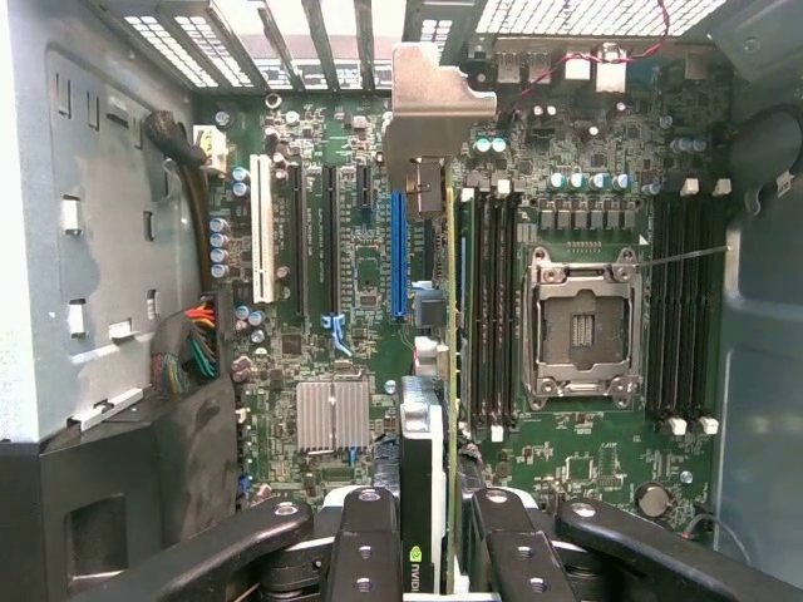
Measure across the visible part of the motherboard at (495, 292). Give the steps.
Real span ≈ 31.3 cm
Edge pixels: (220, 286), (718, 297)
Span in pixels = √((718 - 220)² + (297 - 286)²) = 498 px
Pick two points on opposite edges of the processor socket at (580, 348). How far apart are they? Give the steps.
Real span ≈ 8.3 cm
Edge pixels: (580, 395), (582, 263)
Span in pixels = √((582 - 580)² + (395 - 263)²) = 132 px
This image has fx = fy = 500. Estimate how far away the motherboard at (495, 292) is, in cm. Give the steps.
Depth = focal length · real span / span in pixels = 500 · 31.3 / 498 = 31.4 cm
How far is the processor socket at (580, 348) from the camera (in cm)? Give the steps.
Depth = focal length · real span / span in pixels = 500 · 8.3 / 132 = 31.4 cm
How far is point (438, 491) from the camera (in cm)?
12.2
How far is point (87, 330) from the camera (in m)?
0.190
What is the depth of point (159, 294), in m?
0.252
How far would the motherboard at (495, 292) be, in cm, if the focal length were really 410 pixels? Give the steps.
Depth = focal length · real span / span in pixels = 410 · 31.3 / 498 = 25.8 cm
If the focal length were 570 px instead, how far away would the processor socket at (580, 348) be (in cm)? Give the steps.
Depth = focal length · real span / span in pixels = 570 · 8.3 / 132 = 35.8 cm
